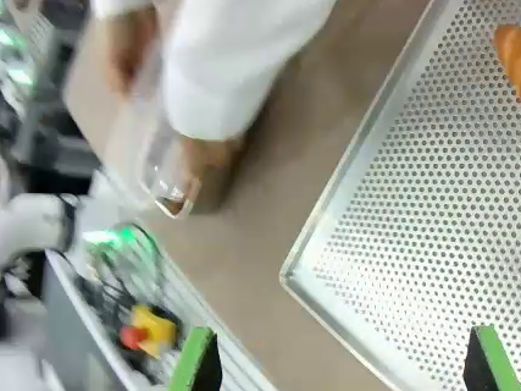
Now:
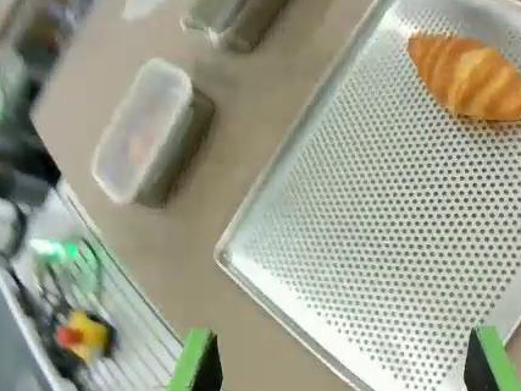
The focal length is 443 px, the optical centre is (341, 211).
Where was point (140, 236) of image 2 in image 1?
[197, 244]
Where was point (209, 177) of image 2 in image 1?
[266, 185]
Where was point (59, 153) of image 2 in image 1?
[101, 143]
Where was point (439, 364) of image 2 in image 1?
out of view
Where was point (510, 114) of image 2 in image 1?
out of view
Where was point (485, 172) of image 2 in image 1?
out of view
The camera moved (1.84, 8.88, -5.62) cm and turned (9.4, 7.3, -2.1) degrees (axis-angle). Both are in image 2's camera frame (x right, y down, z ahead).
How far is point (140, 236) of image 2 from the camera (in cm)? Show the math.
In image 1: (197, 244)
Lens distortion: too large to triangulate
Depth by eye ≈ 57.3 cm
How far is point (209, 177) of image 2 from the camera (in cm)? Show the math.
In image 1: (266, 185)
Lens distortion: small
Corrected for the turn = (266, 185) rotated by (-9.4, -7.3, 2.1) degrees = (206, 254)
Shift in y = 254 − 177 = 77 px
Pixels from centre = 254 − 211 = 43 px
Depth = (focal length × move down − pixels from centre × move ahead) / shift = (443 × 8.88 − 43 × (-5.62)) / 77 = (3933.84 − (-241.66)) / 77 = 4175.5 / 77 = 54.2 cm
